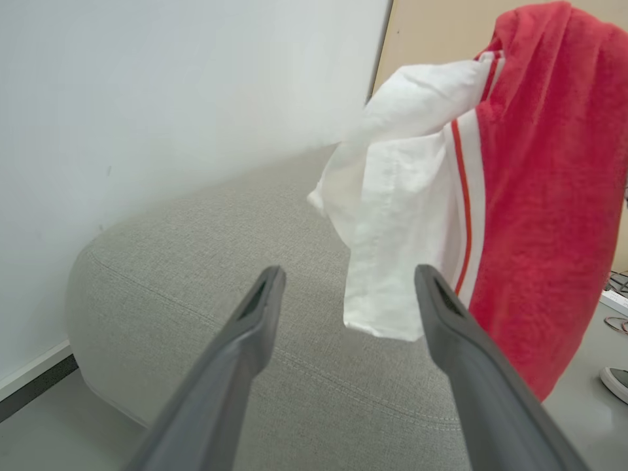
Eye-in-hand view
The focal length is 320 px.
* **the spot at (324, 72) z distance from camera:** 41.6 in.
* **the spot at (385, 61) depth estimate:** 53.7 in.
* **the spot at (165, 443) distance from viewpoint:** 2.1 in.
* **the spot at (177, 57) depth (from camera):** 23.4 in.
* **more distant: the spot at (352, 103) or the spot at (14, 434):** The spot at (352, 103).
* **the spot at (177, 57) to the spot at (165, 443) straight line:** 26.8 in.
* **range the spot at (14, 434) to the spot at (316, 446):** 20.8 in.
